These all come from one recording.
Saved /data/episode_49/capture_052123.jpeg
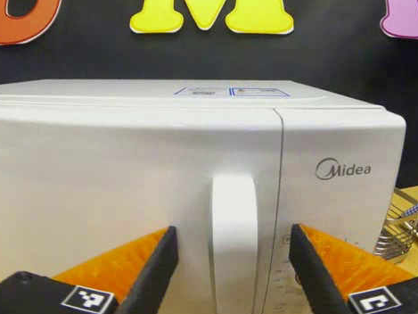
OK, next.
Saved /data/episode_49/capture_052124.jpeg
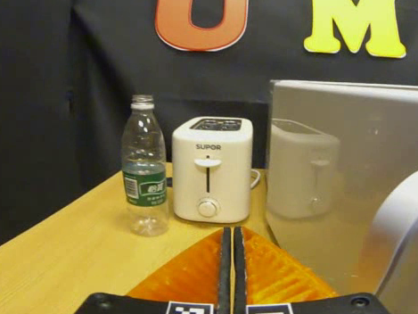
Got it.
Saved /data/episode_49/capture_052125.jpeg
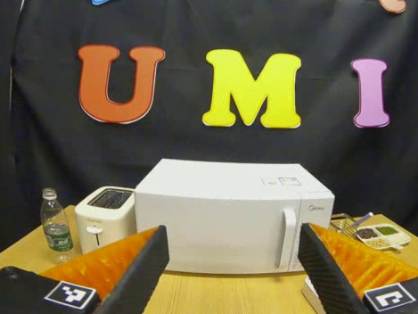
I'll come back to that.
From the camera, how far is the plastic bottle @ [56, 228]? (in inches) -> 20.3
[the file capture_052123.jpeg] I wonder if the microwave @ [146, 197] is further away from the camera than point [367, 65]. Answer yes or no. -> No.
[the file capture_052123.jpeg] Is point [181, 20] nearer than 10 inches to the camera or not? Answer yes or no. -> No.
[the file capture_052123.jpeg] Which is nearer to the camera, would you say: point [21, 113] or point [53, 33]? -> point [21, 113]
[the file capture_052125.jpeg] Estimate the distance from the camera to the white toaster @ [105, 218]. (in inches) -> 22.2
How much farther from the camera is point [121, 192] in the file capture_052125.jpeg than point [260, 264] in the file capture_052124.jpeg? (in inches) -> 23.2
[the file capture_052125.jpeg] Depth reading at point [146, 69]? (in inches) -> 34.6
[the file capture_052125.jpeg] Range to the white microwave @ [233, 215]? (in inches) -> 20.8
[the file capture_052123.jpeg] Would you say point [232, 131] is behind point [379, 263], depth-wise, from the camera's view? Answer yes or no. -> Yes.
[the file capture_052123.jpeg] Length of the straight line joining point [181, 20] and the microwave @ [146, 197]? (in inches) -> 19.1
